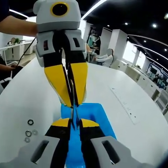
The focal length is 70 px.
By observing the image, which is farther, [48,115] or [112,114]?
[112,114]

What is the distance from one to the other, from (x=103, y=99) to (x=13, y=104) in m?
0.37

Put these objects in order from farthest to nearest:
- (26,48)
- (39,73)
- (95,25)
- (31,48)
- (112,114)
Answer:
(31,48), (26,48), (95,25), (39,73), (112,114)

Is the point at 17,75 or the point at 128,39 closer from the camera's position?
the point at 17,75

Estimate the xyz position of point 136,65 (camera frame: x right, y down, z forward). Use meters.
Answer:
(4.024, -1.411, 4.432)

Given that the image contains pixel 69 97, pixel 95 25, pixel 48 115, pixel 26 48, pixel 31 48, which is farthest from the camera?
pixel 31 48

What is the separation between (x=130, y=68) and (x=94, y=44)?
5.993 feet

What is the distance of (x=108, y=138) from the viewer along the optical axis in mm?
55

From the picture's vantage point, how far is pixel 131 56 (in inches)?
168.25

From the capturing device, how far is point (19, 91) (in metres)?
0.21

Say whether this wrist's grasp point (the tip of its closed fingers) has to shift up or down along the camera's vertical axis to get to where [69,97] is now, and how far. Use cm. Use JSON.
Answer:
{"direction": "up", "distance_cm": 5.1}

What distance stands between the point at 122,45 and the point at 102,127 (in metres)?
4.69

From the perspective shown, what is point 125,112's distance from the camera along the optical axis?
290mm

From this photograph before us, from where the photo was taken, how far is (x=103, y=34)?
376.4cm

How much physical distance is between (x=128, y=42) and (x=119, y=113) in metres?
5.46

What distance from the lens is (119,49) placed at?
3.62 meters

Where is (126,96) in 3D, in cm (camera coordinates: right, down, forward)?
(27.5, 7.7, 41.9)

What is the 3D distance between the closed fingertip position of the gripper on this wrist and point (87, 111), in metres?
0.11

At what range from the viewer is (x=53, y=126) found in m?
0.07

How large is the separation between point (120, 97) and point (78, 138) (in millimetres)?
323

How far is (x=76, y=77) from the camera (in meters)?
0.08

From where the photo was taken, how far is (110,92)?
1.332 ft

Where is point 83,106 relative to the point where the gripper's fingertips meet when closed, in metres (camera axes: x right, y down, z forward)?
(0.010, 0.001, 0.085)

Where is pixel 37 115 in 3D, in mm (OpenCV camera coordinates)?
(-138, 95, 173)

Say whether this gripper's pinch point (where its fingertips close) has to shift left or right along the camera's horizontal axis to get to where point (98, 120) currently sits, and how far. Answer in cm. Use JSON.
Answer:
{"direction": "right", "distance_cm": 5.6}

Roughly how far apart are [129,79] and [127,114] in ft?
2.08

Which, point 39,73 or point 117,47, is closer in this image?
point 39,73
